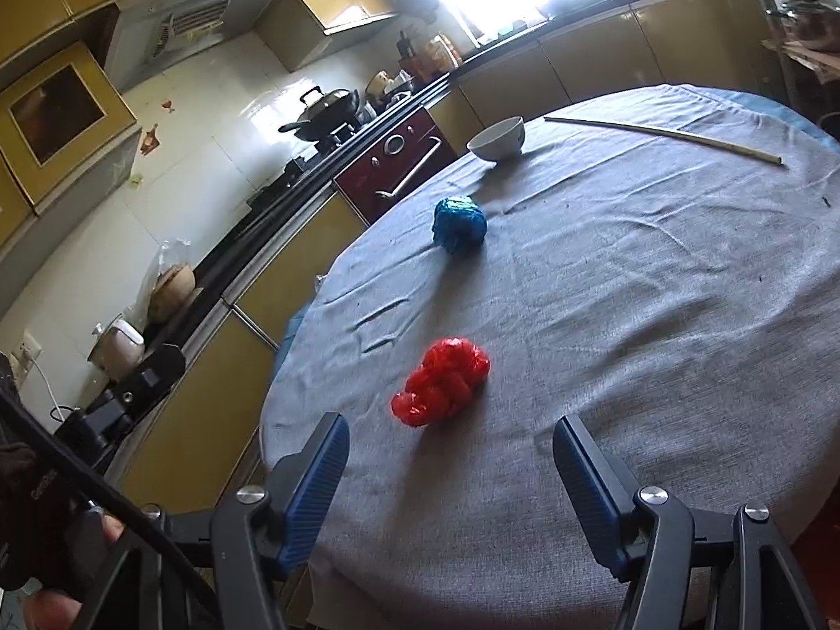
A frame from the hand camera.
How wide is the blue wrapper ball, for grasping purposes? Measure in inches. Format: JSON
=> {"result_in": 2.5}
